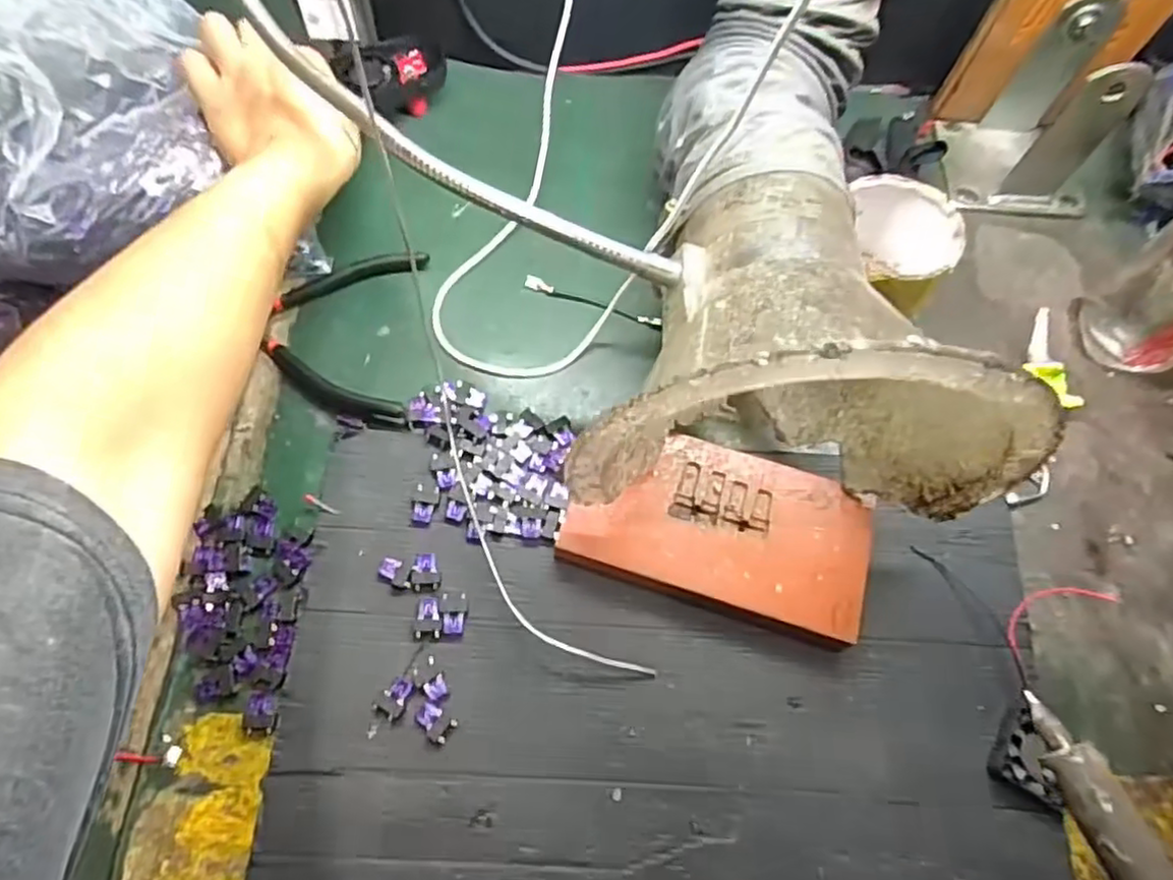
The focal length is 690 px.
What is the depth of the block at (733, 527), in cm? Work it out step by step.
Edges: (570, 505), (865, 599)
Real span ≈ 18.1 cm
Span in the image = sqrt((865 - 570)^2 + (599 - 505)^2) = 310 px
Distance from the camera = focal length * real span / span in the image = 690 * 18.1 / 310 = 40.3 cm
